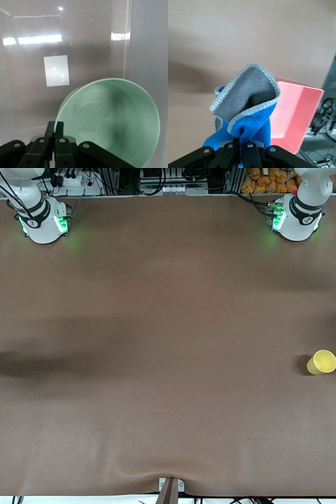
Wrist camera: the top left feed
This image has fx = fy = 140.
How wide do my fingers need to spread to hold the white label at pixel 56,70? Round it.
Around 0.04 m across.
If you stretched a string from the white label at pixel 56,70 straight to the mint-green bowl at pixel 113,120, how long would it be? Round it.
About 0.11 m apart.
